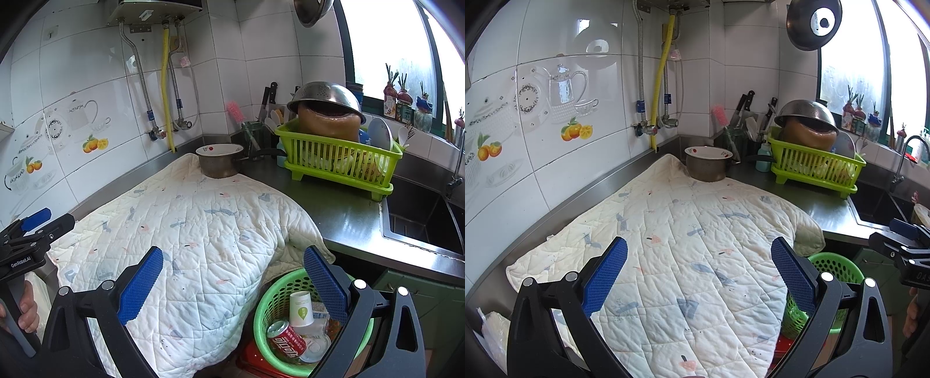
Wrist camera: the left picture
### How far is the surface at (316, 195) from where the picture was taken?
~51.9 centimeters.

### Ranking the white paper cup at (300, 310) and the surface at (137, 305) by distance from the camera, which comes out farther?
The white paper cup at (300, 310).

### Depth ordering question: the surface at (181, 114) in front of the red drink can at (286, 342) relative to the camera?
No.

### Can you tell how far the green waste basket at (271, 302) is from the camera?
~35.4 centimeters.

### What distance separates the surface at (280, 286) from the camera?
~36.3 centimeters.

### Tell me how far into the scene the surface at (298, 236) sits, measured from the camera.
~41.0 centimeters.

